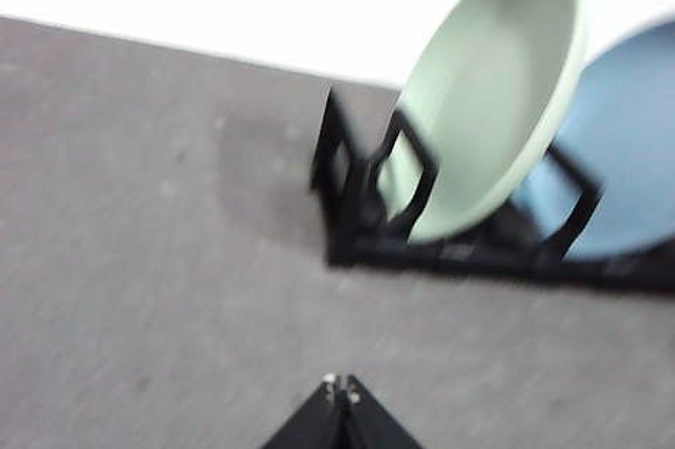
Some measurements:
Straight-line check: does the rack at pixel (504, 247) lie within 170 millimeters of the fingertips?
1: Yes 2: No
-> 2: No
Distance check: which is closer to the gripper's fingertips, the blue plate at pixel (669, 118) or the green plate at pixel (489, 92)?
1: the green plate 2: the blue plate
-> 1: the green plate
